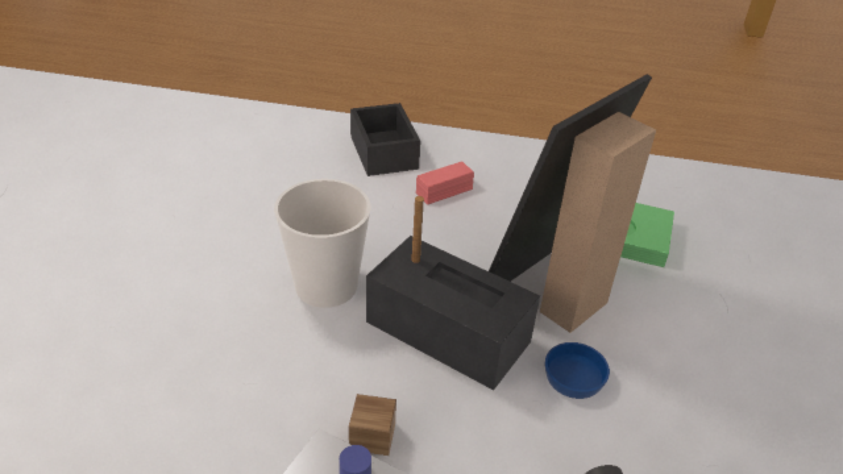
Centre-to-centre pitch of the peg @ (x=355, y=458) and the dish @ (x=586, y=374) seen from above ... 8.1 inches
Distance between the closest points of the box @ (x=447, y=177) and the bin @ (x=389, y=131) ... 1.5 inches
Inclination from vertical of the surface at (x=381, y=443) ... 0°
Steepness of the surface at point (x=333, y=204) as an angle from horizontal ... 82°
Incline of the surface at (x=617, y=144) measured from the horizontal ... 1°
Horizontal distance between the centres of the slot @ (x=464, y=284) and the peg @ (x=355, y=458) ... 6.9 inches
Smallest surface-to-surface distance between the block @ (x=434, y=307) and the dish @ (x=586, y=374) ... 0.8 inches
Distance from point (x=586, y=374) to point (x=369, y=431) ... 7.7 inches
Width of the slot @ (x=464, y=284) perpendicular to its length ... 0.9 inches
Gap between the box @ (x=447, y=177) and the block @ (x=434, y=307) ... 4.6 inches
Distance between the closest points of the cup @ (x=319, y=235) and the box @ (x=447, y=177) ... 4.9 inches
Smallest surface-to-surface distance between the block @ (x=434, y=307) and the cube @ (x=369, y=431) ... 2.9 inches
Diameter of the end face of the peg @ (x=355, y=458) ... 0.9 inches
